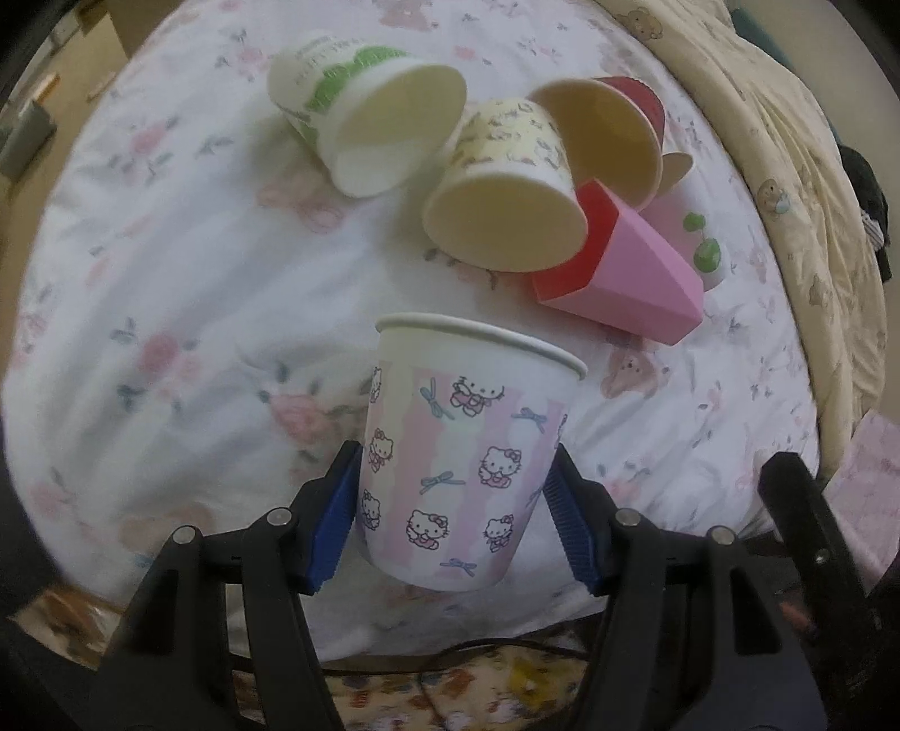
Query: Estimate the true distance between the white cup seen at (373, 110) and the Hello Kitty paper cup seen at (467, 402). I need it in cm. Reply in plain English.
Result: Best guess: 10.8 centimeters.
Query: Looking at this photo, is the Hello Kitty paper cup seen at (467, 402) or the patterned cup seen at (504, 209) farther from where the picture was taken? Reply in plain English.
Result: The patterned cup.
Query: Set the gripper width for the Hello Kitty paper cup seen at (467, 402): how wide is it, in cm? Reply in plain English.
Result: It's about 5.1 centimeters across.
